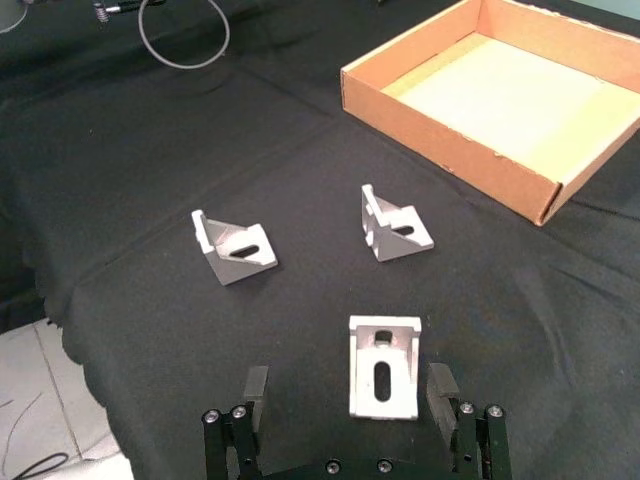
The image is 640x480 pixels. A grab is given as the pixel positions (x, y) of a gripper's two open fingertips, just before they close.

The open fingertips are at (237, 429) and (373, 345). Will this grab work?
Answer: No

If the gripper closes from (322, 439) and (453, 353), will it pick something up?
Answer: Yes

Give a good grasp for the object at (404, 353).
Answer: [[329, 368], [436, 377]]

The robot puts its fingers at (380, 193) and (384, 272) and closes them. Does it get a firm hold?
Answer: Yes

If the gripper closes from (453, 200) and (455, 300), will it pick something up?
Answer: No

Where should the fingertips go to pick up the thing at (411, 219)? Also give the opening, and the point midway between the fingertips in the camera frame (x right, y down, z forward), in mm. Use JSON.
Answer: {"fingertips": [[382, 187], [390, 281]], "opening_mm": 79, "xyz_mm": [45, -7, 266]}

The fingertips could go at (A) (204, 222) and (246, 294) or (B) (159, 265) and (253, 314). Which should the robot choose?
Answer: A

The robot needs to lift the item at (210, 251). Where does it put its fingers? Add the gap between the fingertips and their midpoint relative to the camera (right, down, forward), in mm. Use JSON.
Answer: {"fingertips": [[187, 232], [281, 273]], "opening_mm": 78, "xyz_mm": [-58, 7, 263]}

